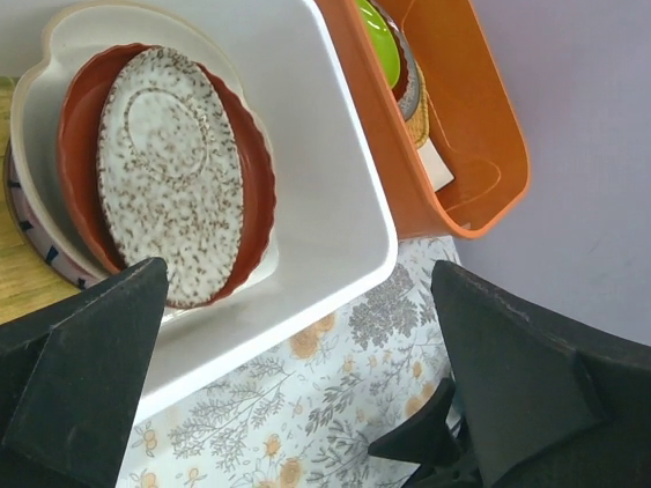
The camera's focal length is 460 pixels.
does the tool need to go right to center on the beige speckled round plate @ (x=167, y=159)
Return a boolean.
False
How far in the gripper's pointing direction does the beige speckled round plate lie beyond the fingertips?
14.0 cm in the pointing direction.
